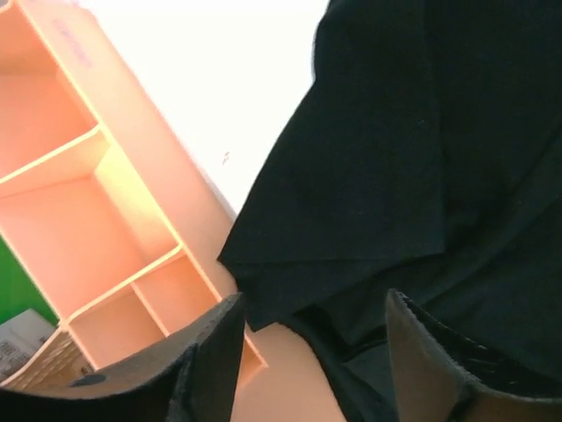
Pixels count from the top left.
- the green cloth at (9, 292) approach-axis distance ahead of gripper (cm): 7
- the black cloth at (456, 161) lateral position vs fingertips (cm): 6 right
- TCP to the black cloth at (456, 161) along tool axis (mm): 59
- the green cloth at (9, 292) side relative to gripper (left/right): left
